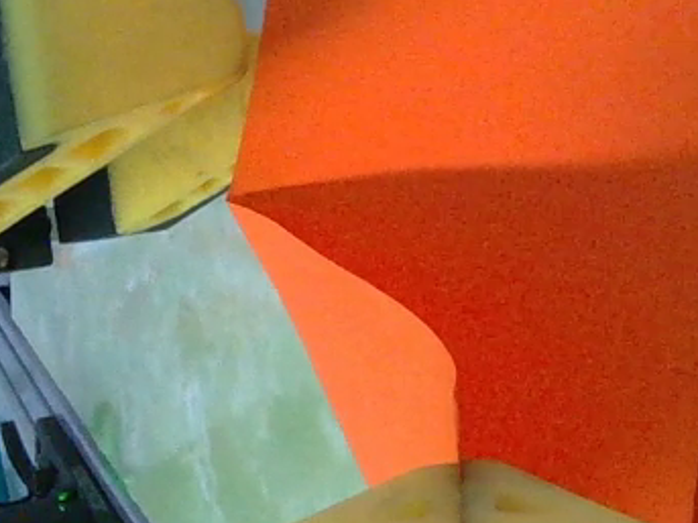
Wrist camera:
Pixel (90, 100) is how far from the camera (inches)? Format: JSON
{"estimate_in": 5.0}

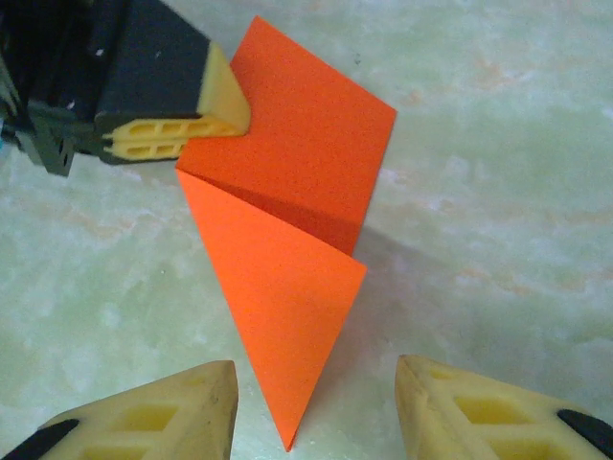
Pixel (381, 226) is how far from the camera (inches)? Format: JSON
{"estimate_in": 8.1}

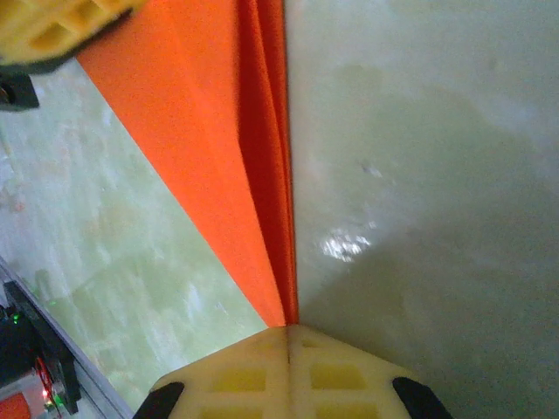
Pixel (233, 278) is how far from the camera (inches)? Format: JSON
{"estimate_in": 4.1}

